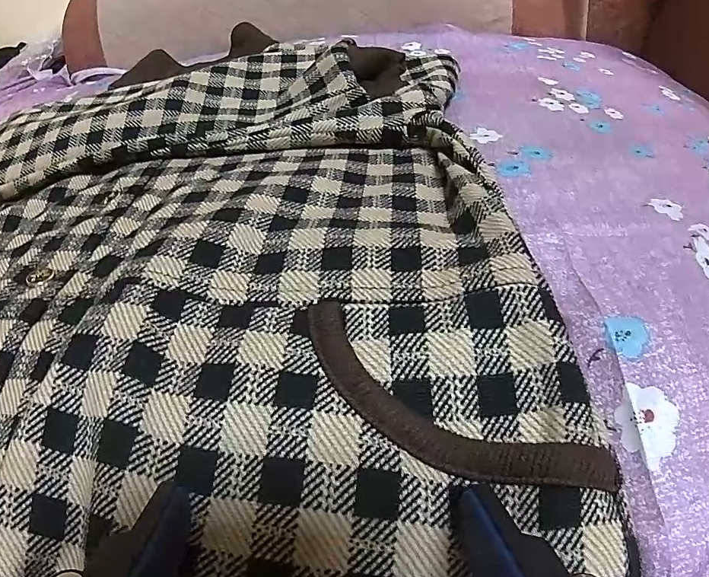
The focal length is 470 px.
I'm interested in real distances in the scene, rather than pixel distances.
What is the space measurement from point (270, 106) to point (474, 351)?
26.5 centimetres

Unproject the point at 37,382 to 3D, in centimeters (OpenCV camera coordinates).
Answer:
(-11.4, 3.0, 13.9)

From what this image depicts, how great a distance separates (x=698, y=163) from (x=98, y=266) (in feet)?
1.288

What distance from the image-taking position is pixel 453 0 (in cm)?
58.7

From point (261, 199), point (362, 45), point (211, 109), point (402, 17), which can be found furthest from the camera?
point (402, 17)

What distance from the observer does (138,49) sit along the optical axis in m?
0.609

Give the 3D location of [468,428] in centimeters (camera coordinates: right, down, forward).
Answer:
(3.2, 3.8, 12.4)

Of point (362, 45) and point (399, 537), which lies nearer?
point (399, 537)

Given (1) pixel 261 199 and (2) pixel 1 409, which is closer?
(2) pixel 1 409

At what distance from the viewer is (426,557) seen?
0.102m

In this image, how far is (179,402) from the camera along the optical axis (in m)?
0.131

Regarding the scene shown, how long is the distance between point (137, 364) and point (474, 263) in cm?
12.0

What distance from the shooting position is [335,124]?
0.276 m

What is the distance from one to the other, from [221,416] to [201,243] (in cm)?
8.2

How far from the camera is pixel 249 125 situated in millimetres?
305

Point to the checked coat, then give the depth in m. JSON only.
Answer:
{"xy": [208, 314], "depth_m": 0.161}

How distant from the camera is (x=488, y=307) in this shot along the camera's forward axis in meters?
0.148

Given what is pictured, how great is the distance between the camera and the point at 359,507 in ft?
0.366
